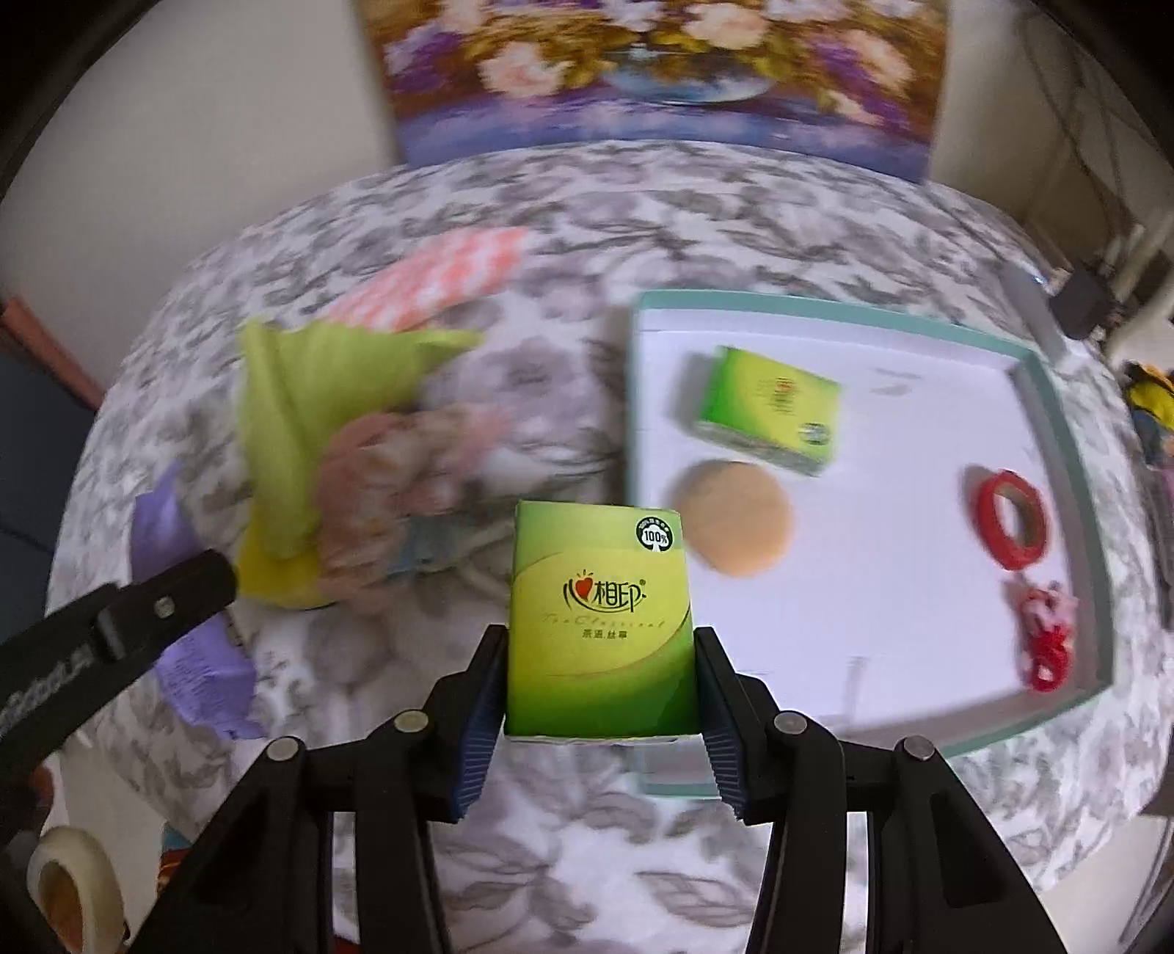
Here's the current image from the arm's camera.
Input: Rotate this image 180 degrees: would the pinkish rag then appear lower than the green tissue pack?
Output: yes
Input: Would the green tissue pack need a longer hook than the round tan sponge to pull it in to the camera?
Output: no
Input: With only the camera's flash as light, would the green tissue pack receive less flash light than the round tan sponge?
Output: no
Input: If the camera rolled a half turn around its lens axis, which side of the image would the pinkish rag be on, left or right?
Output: right
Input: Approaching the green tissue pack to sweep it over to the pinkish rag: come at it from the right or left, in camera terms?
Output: right
